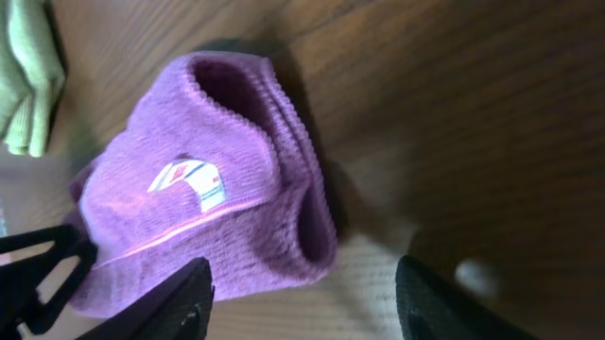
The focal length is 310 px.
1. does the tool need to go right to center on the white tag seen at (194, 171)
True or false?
False
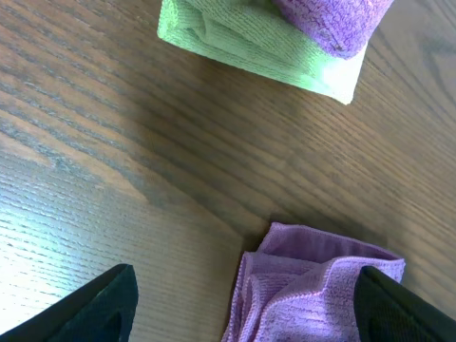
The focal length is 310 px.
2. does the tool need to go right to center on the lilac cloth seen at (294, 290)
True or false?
True
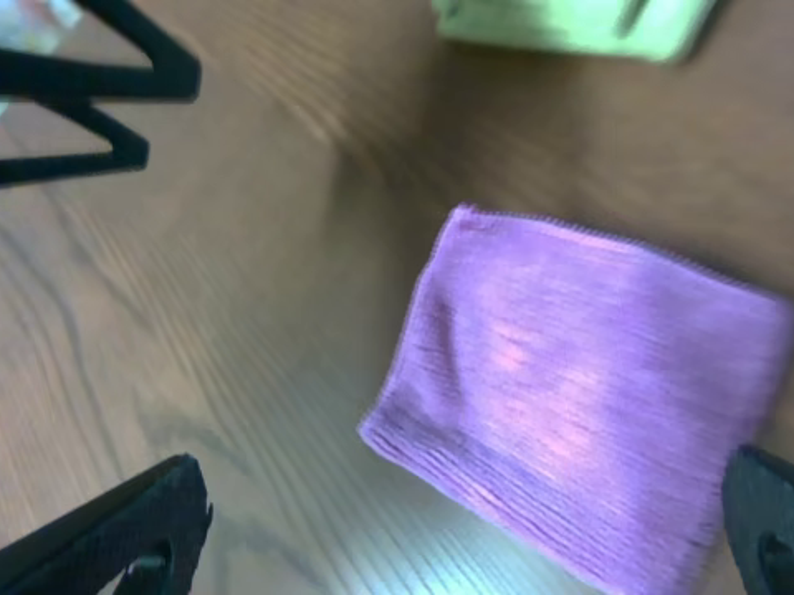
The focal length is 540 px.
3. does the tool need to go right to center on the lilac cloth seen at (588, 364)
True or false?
True
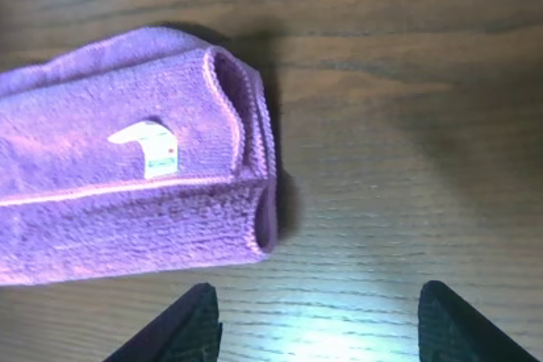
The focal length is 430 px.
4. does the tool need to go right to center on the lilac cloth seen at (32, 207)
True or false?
False
